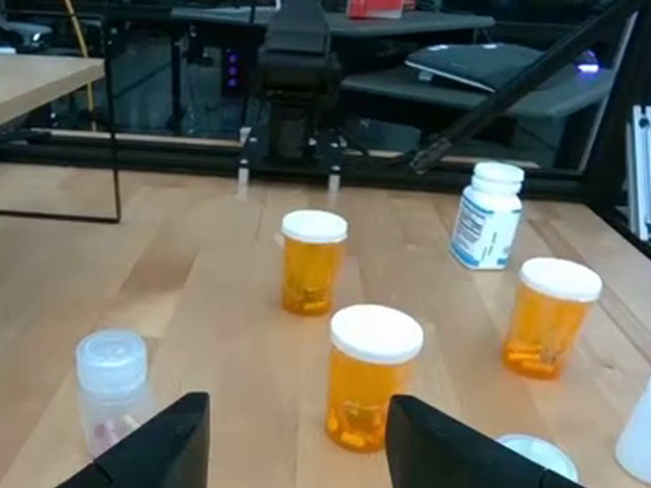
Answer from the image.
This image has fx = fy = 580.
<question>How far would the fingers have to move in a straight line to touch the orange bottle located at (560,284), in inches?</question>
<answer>11.6</answer>
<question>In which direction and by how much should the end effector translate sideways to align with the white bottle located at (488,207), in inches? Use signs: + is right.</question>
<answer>+7.5</answer>
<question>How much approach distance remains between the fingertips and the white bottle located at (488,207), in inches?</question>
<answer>15.5</answer>
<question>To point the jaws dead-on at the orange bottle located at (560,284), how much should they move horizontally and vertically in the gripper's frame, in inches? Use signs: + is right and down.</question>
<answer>+6.9, +1.6</answer>
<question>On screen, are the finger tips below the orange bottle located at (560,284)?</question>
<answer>yes</answer>
